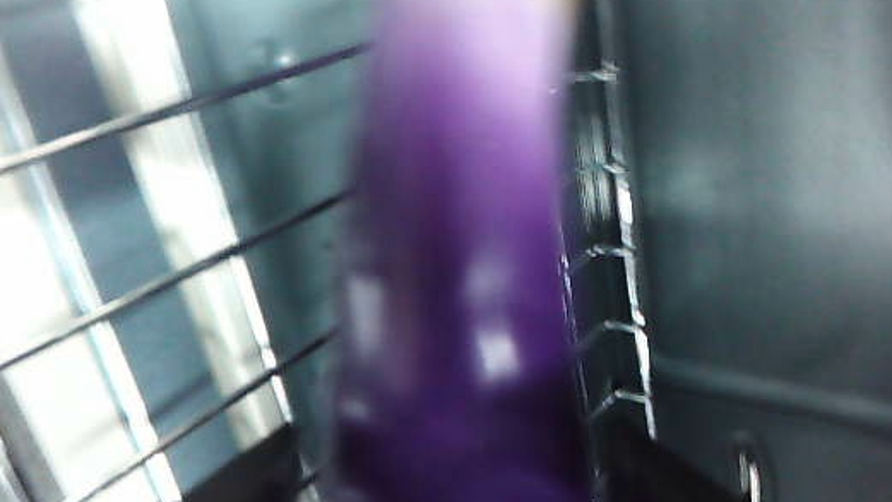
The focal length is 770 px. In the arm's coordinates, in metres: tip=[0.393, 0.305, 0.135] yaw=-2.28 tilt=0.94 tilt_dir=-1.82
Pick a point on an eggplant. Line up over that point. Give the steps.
Eggplant: at (464, 367)
Spot straight below the gripper: (458, 445)
Gap right in the image: about -0.010 m
Gap up in the image: about 0.014 m
Image right, in the arm's axes = (cos(yaw), sin(yaw)) = (cos(-2.28), sin(-2.28)) = (-0.651, -0.759)
Image up, in the arm's axes = (-sin(yaw), cos(yaw)) = (0.759, -0.651)
Move = gap right * image right + gap up * image up = -0.010 * (-0.651, -0.759) + 0.014 * (0.759, -0.651) = (0.017, -0.002) m
New position = tip + move = (0.393, 0.305) + (0.017, -0.002) = (0.410, 0.303) m
Distance to move = sqrt(0.017^2 + (-0.002)^2) = 0.017 m
Lined up before moving (within 0.02 m)? 0.017 < 0.02, so yes
